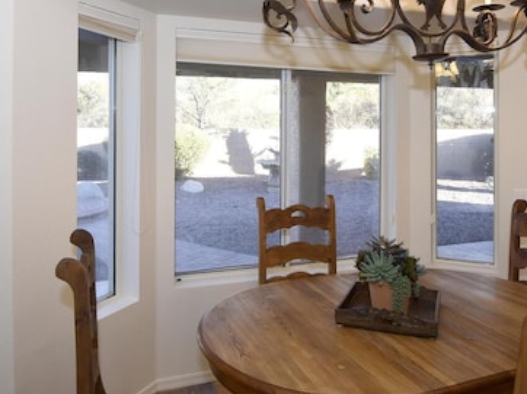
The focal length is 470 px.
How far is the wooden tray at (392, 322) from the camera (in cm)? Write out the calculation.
Endpoints: (335, 309), (439, 320)
Physical span: about 36.0 cm
Span in pixels = sqrt((439 - 335)^2 + (320 - 309)^2) = 105 px
Depth = focal length * physical span / span in pixels = 470 * 36.0 / 105 = 161.1 cm
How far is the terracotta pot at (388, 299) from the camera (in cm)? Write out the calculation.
Endpoints: (369, 295), (410, 299)
Physical span: about 14.6 cm
Span in pixels = sqrt((410 - 369)^2 + (299 - 295)^2) = 41 px
Depth = focal length * physical span / span in pixels = 470 * 14.6 / 41 = 167.4 cm
